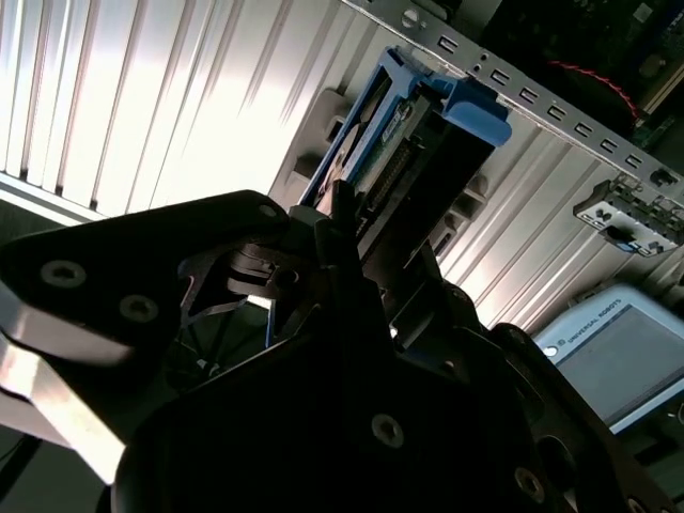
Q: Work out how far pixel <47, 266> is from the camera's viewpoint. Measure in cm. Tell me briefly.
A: The z-distance from the camera to pixel <47, 266> is 6.9 cm.
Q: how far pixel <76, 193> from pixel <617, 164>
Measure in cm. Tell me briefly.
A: The segment joining pixel <76, 193> and pixel <617, 164> has a length of 53.4 cm.
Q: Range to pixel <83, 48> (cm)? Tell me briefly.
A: Measured from the camera, pixel <83, 48> is 40.9 cm away.
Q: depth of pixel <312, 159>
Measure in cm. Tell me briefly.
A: Pixel <312, 159> sits 45.6 cm from the camera.
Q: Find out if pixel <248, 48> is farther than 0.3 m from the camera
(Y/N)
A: Y
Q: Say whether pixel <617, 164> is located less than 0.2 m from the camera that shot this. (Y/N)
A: N
